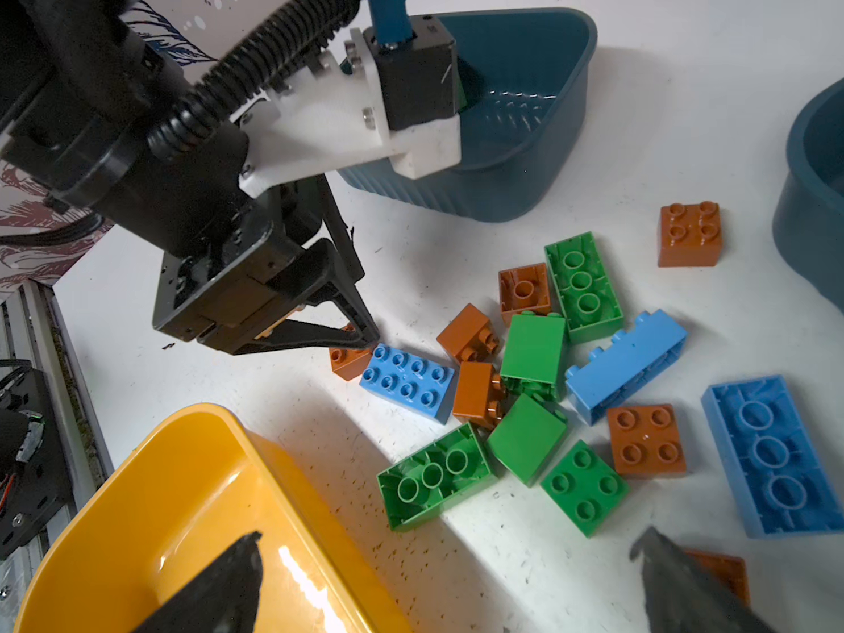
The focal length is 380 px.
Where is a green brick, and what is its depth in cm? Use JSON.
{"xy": [581, 280], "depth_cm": 24.7}
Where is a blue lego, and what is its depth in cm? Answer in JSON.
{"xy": [785, 498], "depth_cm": 16.9}
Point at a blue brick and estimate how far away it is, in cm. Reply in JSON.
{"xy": [414, 382], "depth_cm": 25.1}
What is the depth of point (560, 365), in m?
0.216
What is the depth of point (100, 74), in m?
0.110
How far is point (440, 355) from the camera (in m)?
0.275
